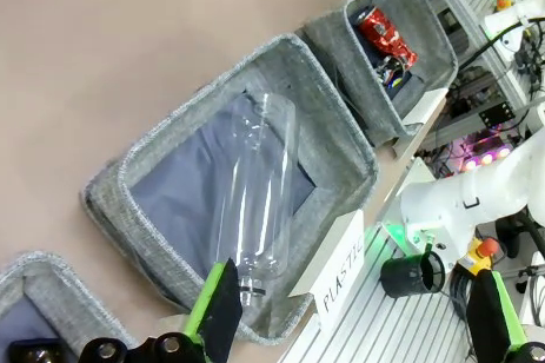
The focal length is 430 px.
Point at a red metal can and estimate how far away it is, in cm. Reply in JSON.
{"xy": [372, 24], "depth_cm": 72.2}
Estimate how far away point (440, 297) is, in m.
0.927
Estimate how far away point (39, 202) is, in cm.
34.2
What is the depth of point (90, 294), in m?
0.268
